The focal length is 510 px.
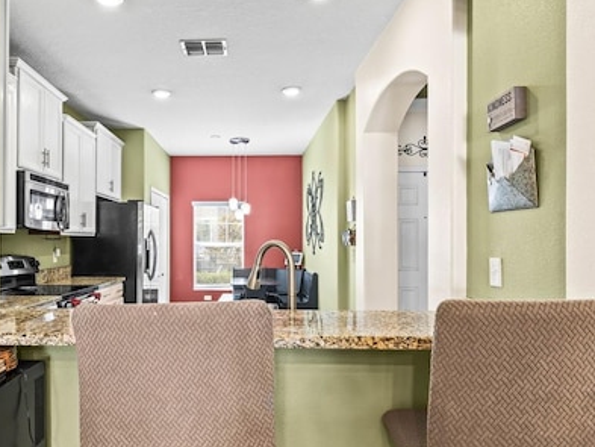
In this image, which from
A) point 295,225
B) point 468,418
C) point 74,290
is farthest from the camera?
point 295,225

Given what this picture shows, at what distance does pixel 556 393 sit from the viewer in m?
1.04

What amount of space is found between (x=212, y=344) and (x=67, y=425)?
79 cm

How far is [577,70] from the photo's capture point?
5.17 ft

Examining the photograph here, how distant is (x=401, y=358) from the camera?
1.58 meters

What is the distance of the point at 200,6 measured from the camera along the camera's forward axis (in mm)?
2859

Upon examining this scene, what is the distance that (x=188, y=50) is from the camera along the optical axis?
3472 mm

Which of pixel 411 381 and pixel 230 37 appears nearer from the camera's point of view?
pixel 411 381

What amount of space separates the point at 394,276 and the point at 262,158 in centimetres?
401

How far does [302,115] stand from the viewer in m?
5.35

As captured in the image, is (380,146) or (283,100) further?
(283,100)

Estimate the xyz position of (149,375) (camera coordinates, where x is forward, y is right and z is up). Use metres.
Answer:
(1.04, -0.32, -0.33)

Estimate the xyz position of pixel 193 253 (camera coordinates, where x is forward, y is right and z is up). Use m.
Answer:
(7.26, -1.54, -0.44)

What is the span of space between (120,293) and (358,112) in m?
2.73

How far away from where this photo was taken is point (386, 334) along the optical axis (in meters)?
1.36

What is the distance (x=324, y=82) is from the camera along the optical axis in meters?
4.32

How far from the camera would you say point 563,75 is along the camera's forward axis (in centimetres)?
175

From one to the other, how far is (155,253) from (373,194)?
305cm

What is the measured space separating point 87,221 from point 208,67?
190 centimetres

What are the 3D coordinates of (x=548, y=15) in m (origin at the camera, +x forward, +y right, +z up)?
(1.82, 0.80, 0.67)

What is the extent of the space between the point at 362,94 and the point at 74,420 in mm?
3092

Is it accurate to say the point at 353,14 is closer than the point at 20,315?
No

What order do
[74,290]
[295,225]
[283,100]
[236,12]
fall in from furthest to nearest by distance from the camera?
[295,225]
[283,100]
[74,290]
[236,12]
